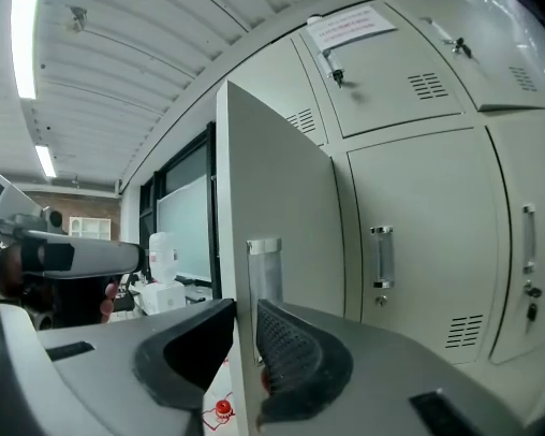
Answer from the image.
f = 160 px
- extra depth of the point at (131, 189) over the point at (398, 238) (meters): 2.598
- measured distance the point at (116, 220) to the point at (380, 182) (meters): 4.819
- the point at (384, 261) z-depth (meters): 0.252
